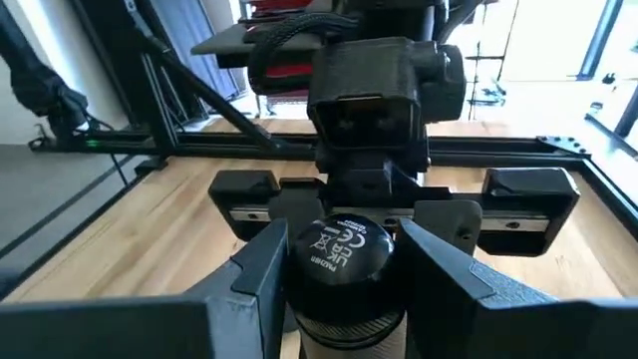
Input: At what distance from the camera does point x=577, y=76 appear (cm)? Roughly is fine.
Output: ~278 centimeters.
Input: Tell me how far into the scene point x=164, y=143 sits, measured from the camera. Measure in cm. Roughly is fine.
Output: ~61 centimeters.
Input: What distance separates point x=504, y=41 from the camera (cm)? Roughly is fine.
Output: ~283 centimeters.
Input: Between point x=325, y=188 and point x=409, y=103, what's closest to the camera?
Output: Point x=409, y=103.
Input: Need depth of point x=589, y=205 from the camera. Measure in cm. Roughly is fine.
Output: ~41 centimeters.
